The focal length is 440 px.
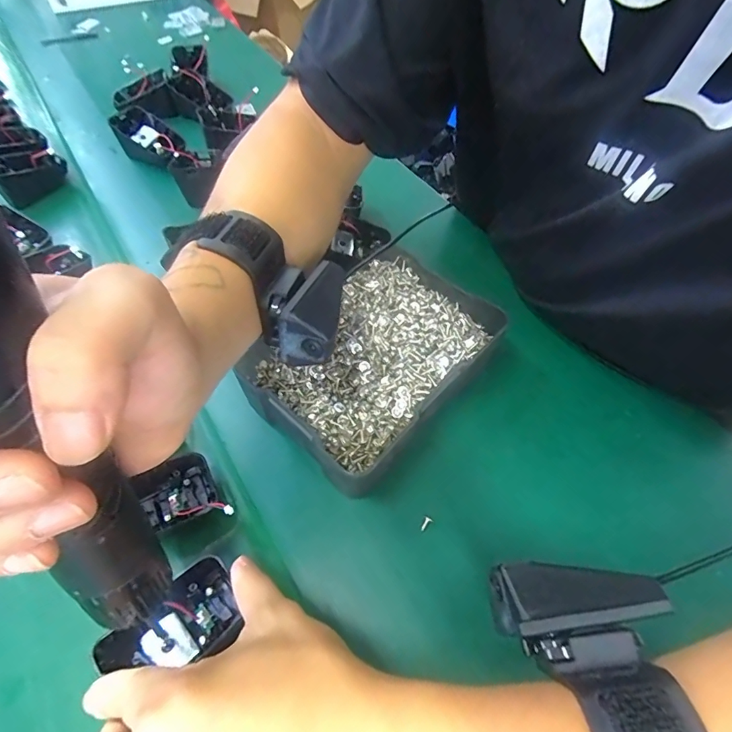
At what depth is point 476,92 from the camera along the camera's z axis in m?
0.267

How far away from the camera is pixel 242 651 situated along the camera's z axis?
17.1 centimetres

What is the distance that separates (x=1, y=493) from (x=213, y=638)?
16.6 cm

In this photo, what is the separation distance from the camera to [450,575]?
25.3cm

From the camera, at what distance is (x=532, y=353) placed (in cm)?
33.1

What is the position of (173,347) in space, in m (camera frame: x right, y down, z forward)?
(-0.062, -0.006, 0.140)

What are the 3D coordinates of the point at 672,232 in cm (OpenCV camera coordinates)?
(14.8, -6.5, 21.0)

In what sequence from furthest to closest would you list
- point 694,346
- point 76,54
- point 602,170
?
point 76,54 → point 694,346 → point 602,170

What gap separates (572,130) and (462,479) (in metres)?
0.209

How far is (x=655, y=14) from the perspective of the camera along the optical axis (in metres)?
0.170

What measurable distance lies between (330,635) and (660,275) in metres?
0.240

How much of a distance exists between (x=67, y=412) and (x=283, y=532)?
19.2cm

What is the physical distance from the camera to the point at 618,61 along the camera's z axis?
0.188 metres

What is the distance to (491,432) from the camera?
0.983 ft

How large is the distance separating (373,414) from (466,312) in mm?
114

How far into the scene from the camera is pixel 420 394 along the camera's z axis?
0.269m

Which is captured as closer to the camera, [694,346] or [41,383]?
[41,383]

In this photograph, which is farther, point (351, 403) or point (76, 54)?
point (76, 54)

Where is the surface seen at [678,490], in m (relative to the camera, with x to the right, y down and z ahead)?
(0.205, 0.082, 0.286)

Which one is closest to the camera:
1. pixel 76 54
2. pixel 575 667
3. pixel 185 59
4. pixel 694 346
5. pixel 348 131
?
pixel 575 667

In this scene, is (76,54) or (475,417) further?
(76,54)

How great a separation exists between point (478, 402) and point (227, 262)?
0.631ft

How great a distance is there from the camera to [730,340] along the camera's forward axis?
0.234 metres
